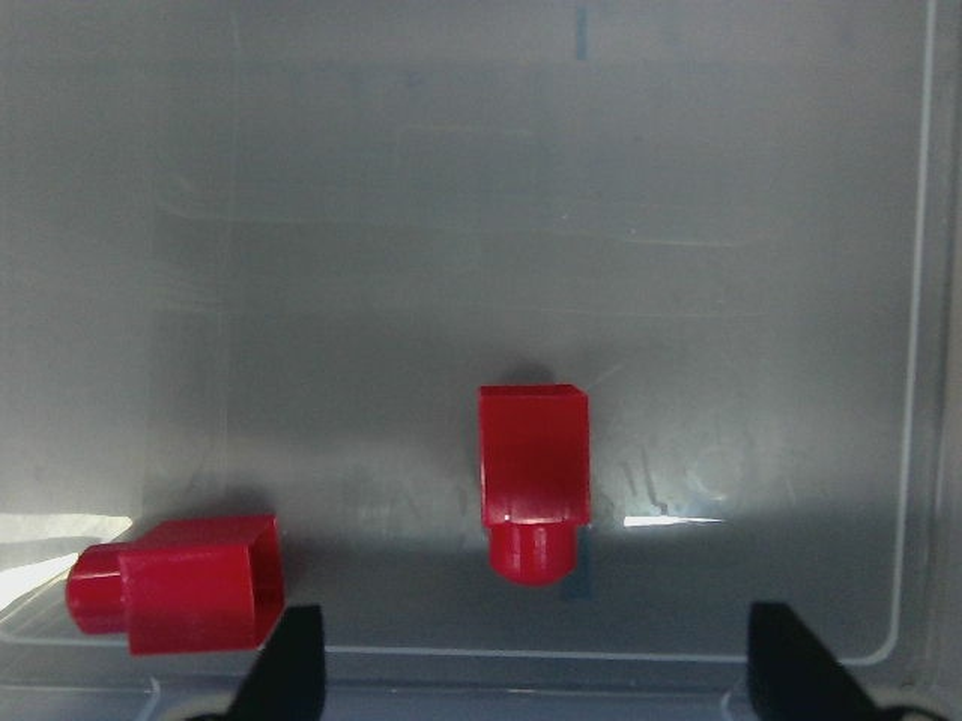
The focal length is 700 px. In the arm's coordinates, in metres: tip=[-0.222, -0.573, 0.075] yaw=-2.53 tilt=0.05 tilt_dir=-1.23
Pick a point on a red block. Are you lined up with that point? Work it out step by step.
Red block: pixel (535, 496)
Where the gripper would land: (526, 556)
Error right in the picture: about 0.002 m
Error up in the picture: about 0.018 m
Picture right, in the arm's axes = (cos(yaw), sin(yaw)) = (cos(-2.53), sin(-2.53)) = (-0.819, -0.574)
Picture up, in the arm's axes = (-sin(yaw), cos(yaw)) = (0.574, -0.819)
Move = error right * picture right + error up * picture up = 0.002 * (-0.819, -0.574) + 0.018 * (0.574, -0.819) = (0.009, -0.016) m
New position = tip + move = (-0.222, -0.573) + (0.009, -0.016) = (-0.213, -0.589) m
Length of the move = sqrt(0.009^2 + (-0.016)^2) = 0.018 m
Lined up (within 0.02 m)? 0.018 < 0.02, so yes
